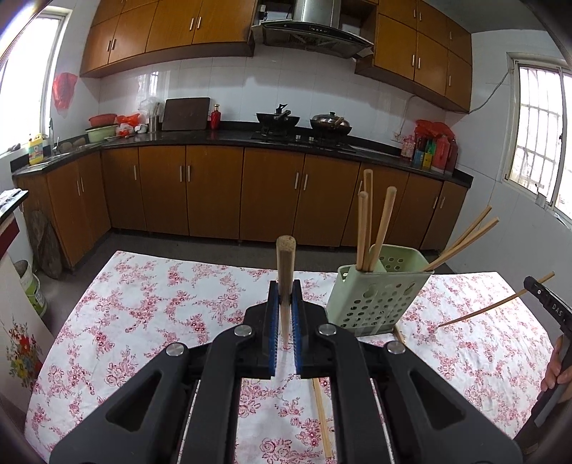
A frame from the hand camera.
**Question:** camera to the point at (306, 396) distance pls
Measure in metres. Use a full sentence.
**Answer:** The depth of the point at (306, 396) is 0.218 m.

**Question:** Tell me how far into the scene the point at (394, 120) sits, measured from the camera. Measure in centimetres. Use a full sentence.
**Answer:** From the lens, the point at (394, 120) is about 166.9 cm away.

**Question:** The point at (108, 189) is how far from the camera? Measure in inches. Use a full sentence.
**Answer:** Measured from the camera, the point at (108, 189) is 49.0 in away.

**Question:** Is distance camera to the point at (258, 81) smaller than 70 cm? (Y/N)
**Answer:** N

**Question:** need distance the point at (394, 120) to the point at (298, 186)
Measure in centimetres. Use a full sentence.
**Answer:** From the point at (394, 120) to the point at (298, 186) it is 122.5 cm.

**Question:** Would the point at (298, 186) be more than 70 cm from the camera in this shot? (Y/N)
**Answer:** Y

